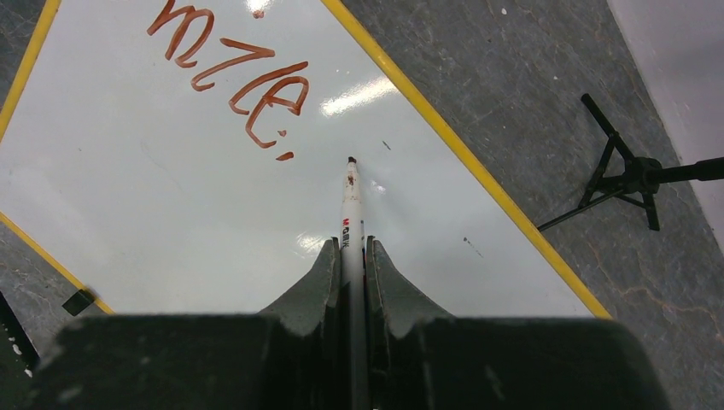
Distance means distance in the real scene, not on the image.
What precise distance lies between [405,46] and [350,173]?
26.2cm

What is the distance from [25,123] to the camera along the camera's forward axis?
0.751 feet

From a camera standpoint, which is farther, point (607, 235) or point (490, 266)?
point (607, 235)

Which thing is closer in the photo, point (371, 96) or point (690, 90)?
point (371, 96)

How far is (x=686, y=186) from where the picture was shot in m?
0.47

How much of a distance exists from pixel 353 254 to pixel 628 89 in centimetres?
50.8

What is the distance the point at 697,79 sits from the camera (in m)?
0.44

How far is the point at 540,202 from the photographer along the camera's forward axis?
41.6 centimetres

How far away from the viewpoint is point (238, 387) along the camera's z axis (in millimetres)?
31

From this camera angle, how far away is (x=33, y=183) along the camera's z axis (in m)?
0.25

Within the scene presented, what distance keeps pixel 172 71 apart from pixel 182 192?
0.229 ft

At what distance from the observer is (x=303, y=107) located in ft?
0.61

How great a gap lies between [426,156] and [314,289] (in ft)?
0.35

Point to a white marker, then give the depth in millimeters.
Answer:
(350, 214), 154 millimeters

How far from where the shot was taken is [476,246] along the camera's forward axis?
0.19m

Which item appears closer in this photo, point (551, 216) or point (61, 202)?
point (61, 202)

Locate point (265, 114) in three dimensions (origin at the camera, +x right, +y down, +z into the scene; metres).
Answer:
(-0.049, -0.047, 0.191)

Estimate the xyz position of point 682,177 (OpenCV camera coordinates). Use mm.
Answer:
(296, -27, 336)
